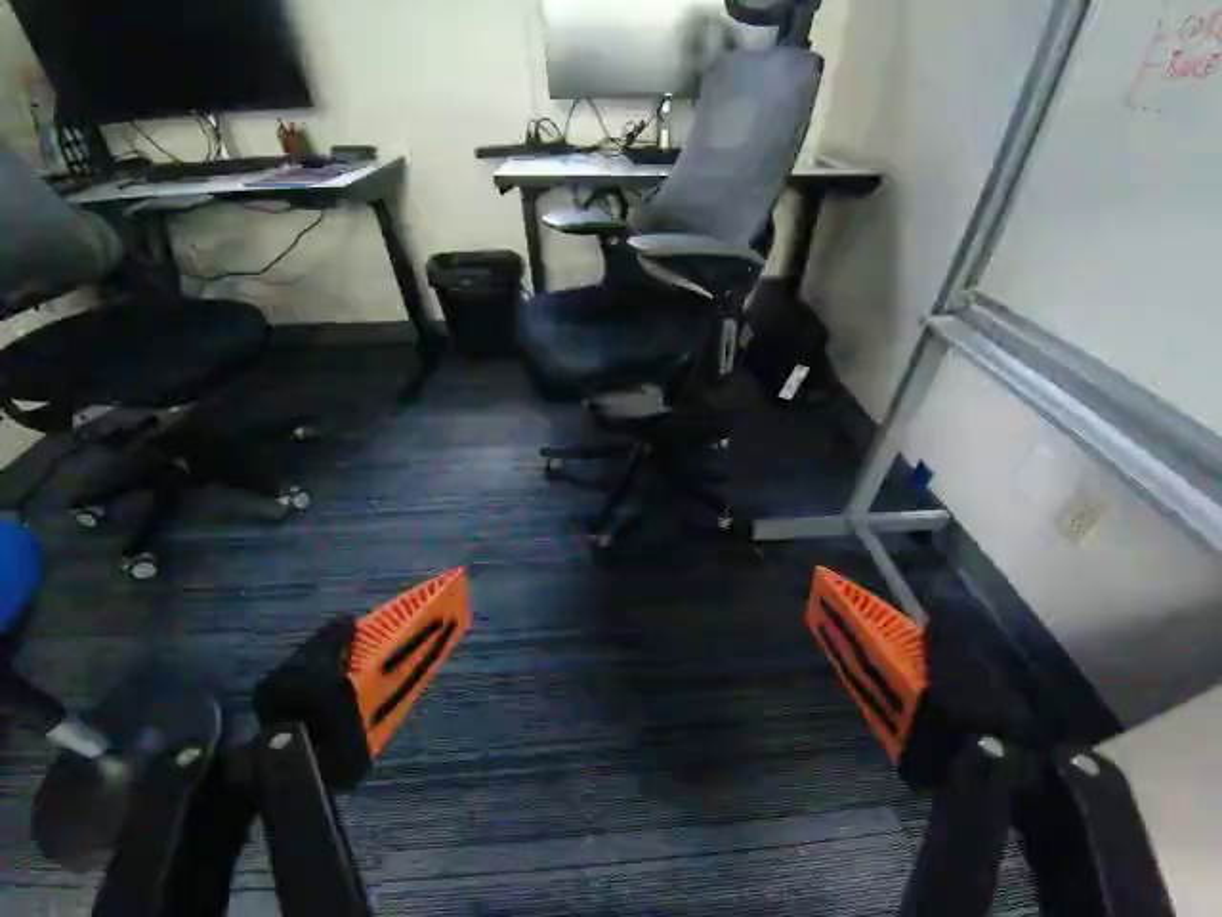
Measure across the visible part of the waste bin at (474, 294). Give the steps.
Actual size: about 42.0 cm
Opposite edges: (474, 253), (474, 356)
Apparent size = 356 - 253 = 103 px
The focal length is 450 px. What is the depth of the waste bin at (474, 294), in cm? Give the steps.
Depth = focal length * actual size / apparent size = 450 * 42.0 / 103 = 183.5 cm
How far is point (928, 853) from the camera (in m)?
0.081
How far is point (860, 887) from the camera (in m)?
0.728
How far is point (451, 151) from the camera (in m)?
1.705
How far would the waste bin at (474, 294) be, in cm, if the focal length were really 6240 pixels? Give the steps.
Depth = focal length * actual size / apparent size = 6240 * 42.0 / 103 = 2544.5 cm
